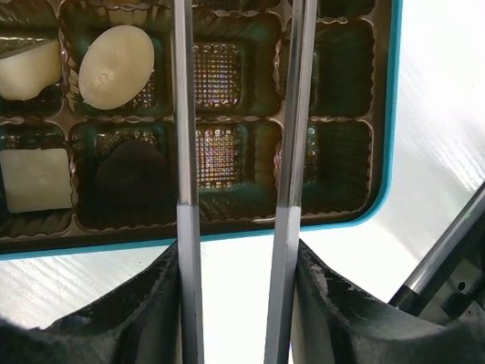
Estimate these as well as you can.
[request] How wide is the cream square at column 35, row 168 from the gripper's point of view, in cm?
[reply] 2.6 cm
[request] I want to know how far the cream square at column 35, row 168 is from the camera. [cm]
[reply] 16.9 cm
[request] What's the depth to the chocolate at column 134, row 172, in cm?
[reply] 18.2 cm
